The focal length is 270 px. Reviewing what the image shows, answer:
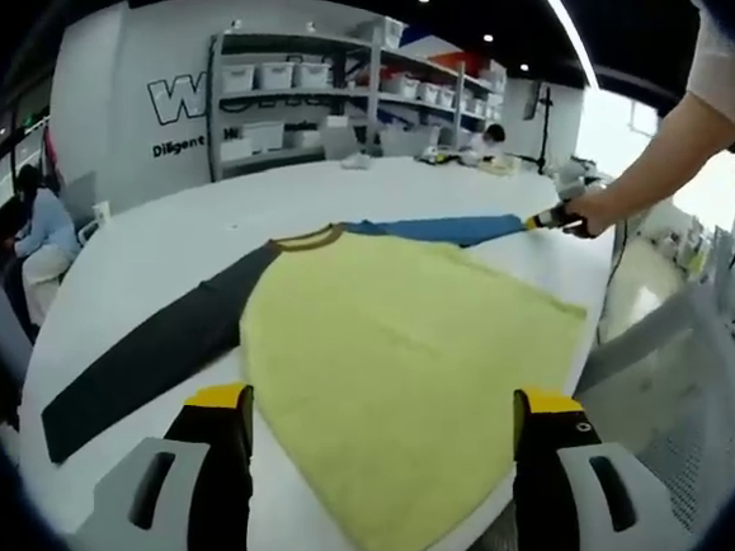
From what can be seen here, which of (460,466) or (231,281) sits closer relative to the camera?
(460,466)

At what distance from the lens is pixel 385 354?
24.2cm

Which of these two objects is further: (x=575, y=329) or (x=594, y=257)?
(x=594, y=257)

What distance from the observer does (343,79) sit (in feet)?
8.081

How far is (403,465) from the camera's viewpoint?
152 millimetres

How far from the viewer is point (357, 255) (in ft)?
1.303

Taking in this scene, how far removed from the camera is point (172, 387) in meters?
0.187

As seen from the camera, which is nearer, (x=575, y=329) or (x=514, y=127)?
(x=575, y=329)

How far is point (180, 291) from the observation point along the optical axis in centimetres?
31.2

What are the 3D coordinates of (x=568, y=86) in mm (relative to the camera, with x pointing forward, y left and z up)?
(3296, -4037, 3881)

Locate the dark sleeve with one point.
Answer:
(150, 356)

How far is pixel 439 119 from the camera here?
3.603 metres

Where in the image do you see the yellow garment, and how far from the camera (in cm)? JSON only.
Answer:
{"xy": [410, 367], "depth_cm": 23.0}

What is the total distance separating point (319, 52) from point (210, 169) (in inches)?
65.89

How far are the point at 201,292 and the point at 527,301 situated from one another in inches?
16.96

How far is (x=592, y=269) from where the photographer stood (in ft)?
1.275

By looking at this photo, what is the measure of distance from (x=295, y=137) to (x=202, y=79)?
117.5 cm

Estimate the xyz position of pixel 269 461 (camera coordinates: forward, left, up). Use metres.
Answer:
(0.149, 0.072, -0.132)

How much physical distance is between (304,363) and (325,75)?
2.454 meters
